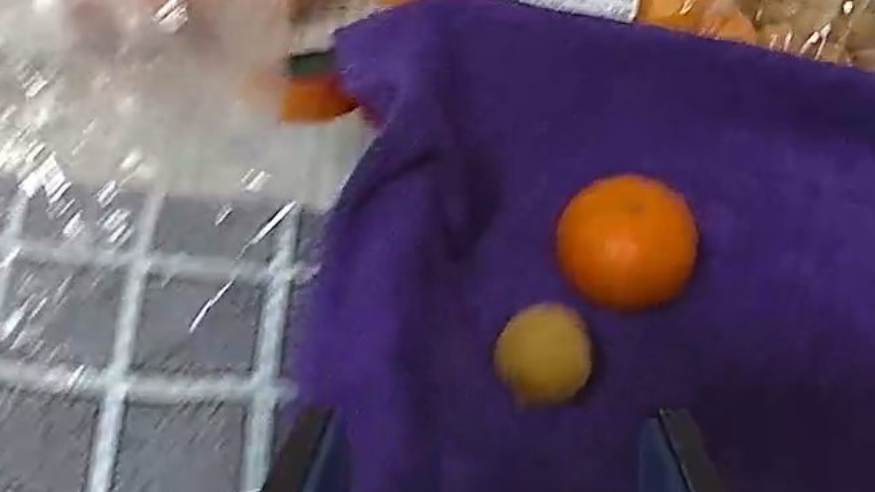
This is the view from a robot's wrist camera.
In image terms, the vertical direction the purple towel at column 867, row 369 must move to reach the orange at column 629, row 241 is up.
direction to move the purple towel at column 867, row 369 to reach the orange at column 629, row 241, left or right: left
